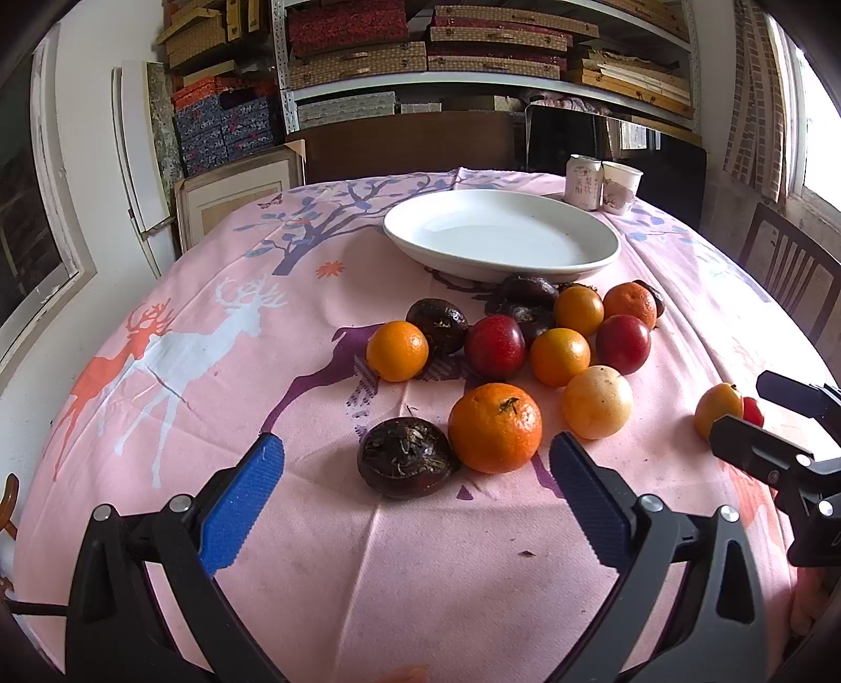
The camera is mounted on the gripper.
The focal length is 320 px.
For the small orange fruit @ (398, 349) to reach the white plate @ (486, 236), which vertical direction in the image does it need to move?
up
Does the small orange fruit @ (398, 349) have a width larger than 2 centimetres? Answer yes or no.
yes
To get to the large orange @ (494, 427), does the white plate @ (486, 236) need to travel up or down in the frame?
down
Measured from the camera's view, what's the offset of the dark fruit @ (404, 458) from the large orange @ (494, 427) in left/right, up/down and forward/back? I need it in cm.
left by 4.0, down by 1.3 and back by 0.0
Which way, closer to the camera or farther from it, must the white plate @ (486, 236) be carried to arrive at the dark fruit @ (404, 458)?
closer
What depth direction, closer to the camera or farther from it, takes the small orange fruit @ (398, 349) to the white plate @ (486, 236)?
farther
